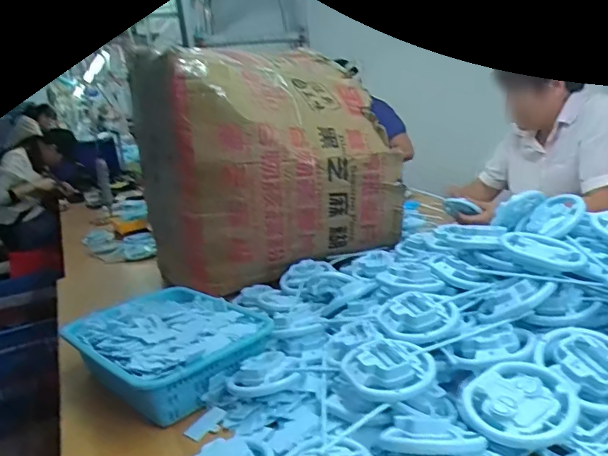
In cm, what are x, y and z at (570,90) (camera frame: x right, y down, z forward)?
(82.1, -42.4, 153.3)

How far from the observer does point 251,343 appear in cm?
71.7

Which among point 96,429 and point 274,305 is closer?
point 96,429

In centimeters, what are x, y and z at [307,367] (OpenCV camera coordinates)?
(0.4, 19.1, 68.4)

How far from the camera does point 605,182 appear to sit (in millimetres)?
1325

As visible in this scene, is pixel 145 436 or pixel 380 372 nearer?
pixel 380 372

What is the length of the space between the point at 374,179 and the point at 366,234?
0.132m

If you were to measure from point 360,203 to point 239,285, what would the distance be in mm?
321

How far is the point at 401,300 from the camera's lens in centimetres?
68.6

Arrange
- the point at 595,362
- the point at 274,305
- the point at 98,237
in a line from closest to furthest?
the point at 595,362
the point at 274,305
the point at 98,237

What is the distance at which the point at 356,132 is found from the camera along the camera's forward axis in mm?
1154

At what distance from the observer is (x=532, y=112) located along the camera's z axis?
1.518m

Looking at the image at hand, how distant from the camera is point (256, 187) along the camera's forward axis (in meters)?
1.082

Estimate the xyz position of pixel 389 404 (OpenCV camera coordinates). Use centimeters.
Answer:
(9.1, 18.8, 53.0)

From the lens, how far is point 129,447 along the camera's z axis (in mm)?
644

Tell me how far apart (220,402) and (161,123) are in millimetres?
712

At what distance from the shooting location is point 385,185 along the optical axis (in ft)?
3.562

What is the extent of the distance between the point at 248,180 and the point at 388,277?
1.427 feet

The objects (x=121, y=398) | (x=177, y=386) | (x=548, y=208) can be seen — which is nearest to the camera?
(x=177, y=386)

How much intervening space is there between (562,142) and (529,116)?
12.5cm

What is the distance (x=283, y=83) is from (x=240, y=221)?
345 mm

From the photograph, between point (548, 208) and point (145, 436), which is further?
point (548, 208)

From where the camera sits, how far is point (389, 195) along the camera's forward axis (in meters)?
1.099
